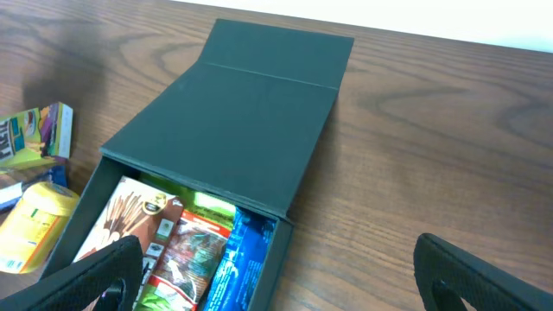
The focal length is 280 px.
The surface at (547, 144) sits 11in from the camera.
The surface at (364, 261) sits 11in from the camera.
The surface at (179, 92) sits 13in from the camera.
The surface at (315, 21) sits 15in from the camera.
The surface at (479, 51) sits 13in from the camera.
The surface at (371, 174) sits 12in from the camera.
